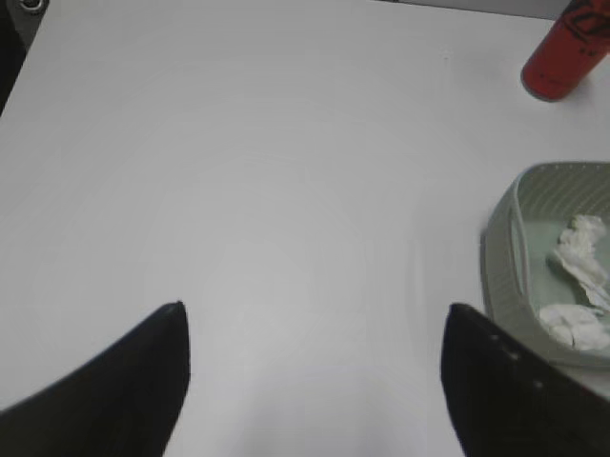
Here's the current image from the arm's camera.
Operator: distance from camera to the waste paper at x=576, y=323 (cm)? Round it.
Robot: 40 cm.
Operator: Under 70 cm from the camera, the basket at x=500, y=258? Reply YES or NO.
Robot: YES.
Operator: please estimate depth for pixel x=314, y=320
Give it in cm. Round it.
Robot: 40 cm.
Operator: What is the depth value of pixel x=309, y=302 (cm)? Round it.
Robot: 41 cm.
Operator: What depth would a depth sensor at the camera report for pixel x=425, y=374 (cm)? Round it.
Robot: 38 cm.
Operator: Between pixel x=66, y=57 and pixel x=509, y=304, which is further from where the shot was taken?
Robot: Pixel x=66, y=57.
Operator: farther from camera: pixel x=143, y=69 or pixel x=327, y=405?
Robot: Pixel x=143, y=69.
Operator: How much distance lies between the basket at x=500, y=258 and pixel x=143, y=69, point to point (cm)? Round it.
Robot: 41 cm.
